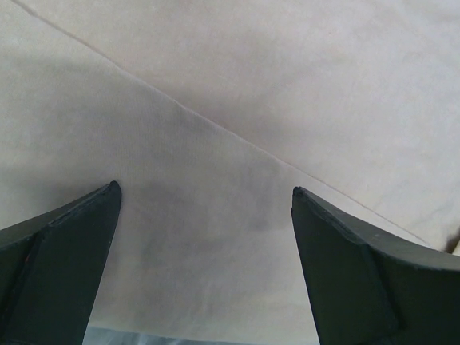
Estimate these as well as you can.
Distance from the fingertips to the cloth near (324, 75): 0.11 m.
